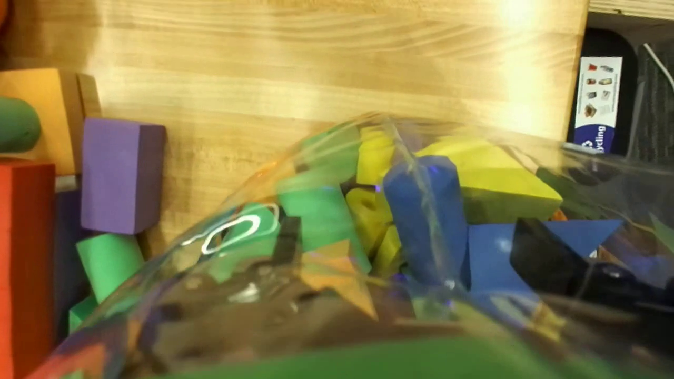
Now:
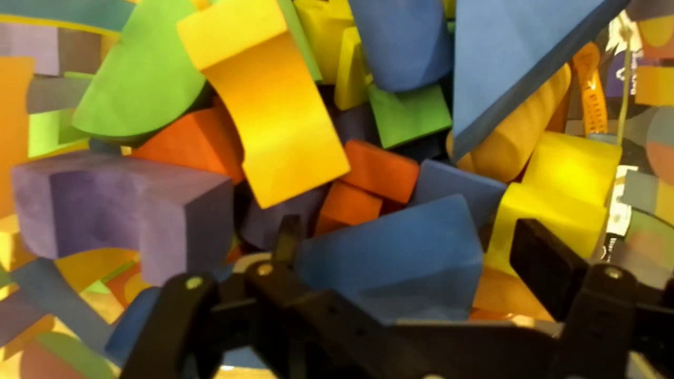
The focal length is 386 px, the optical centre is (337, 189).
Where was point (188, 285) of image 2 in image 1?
on the gripper
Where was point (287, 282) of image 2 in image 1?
on the gripper
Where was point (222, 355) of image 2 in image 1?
on the gripper
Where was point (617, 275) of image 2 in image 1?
on the gripper
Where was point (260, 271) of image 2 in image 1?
on the gripper
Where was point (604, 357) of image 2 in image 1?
on the gripper
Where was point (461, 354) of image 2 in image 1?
on the gripper
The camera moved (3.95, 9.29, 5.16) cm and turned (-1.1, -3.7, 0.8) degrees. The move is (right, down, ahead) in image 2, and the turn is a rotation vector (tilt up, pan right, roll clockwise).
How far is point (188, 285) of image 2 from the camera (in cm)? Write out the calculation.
Match in image 1: it moves with the camera, so can't triangulate
Depth by eye: about 10.3 cm
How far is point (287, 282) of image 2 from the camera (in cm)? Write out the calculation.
Match in image 1: it moves with the camera, so can't triangulate
Depth by eye: about 10.7 cm
